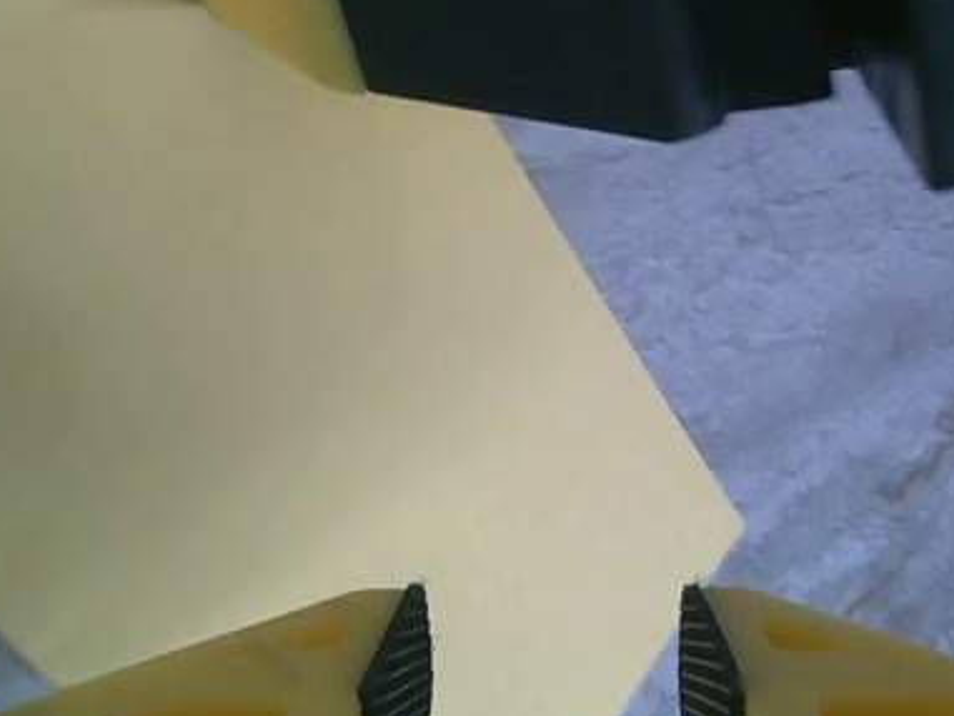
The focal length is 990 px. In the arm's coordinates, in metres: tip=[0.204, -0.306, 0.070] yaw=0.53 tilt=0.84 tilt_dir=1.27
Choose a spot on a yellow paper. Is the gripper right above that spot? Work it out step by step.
Yellow paper: at (204, 344)
Where the gripper would land: (305, 552)
Offset right in the picture: about -0.015 m
Offset up in the picture: about 0.028 m
Picture right, in the arm's axes = (cos(yaw), sin(yaw)) = (cos(0.53), sin(0.53)) = (0.863, 0.506)
Picture up, in the arm's axes = (-sin(yaw), cos(yaw)) = (-0.506, 0.863)
Move = offset right * picture right + offset up * picture up = -0.015 * (0.863, 0.506) + 0.028 * (-0.506, 0.863) = (-0.027, 0.017) m
Goal = tip + move = (0.204, -0.306) + (-0.027, 0.017) = (0.177, -0.289) m
Length of the move = sqrt((-0.027)^2 + 0.017^2) = 0.032 m
Lined up (within 0.02 m)? 0.032 >= 0.02, so no
